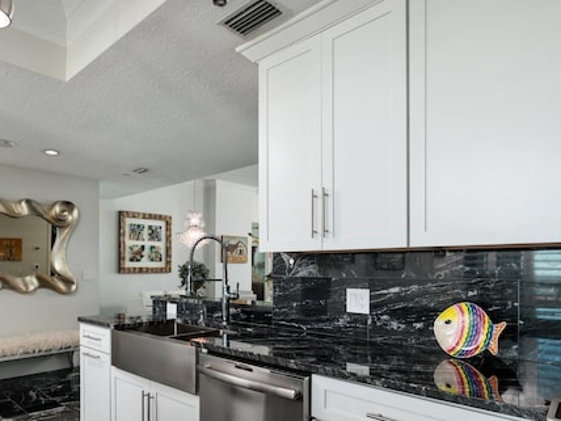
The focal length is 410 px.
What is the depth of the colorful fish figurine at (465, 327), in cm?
157.7
